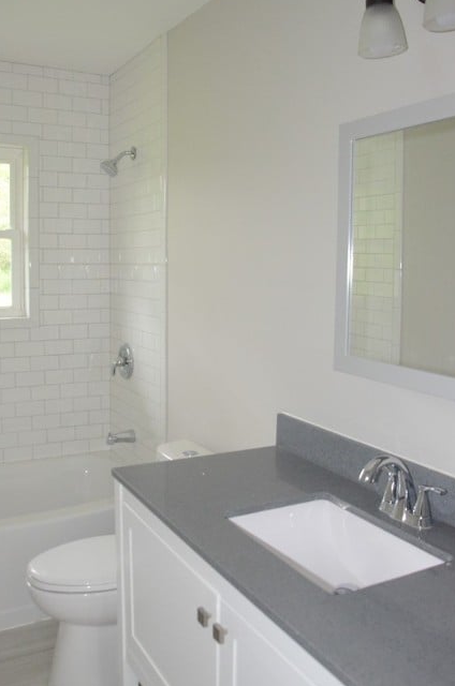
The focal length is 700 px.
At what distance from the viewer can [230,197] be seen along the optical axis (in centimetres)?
267

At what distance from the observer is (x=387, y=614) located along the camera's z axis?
4.09 feet

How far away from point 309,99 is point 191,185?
91 centimetres

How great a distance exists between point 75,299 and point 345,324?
2.33m

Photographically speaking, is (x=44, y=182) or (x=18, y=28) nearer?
(x=18, y=28)

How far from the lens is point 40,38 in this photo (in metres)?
3.28

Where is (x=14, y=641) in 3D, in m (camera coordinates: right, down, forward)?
(-0.89, 1.25, 2.90)

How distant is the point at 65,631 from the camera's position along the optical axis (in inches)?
100

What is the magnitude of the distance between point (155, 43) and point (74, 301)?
1.48 m

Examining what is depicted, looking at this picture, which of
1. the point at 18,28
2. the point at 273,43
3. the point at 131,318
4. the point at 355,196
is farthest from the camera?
the point at 131,318

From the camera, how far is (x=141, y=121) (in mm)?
3527

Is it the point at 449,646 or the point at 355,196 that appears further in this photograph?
the point at 355,196

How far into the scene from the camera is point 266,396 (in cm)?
248

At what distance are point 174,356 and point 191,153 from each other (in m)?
0.91

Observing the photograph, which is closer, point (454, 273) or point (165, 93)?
point (454, 273)

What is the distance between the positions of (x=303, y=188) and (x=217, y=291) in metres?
0.70

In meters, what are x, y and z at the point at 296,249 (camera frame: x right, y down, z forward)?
(0.22, -0.31, 2.27)

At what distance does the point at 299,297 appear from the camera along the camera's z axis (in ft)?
7.42

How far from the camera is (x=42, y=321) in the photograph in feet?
12.9

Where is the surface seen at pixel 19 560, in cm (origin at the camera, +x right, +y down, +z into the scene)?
(-92, 96, 305)

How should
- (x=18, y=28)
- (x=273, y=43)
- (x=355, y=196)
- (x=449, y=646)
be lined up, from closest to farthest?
(x=449, y=646) → (x=355, y=196) → (x=273, y=43) → (x=18, y=28)

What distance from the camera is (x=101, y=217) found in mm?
4034

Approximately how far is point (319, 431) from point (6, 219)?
2508 mm
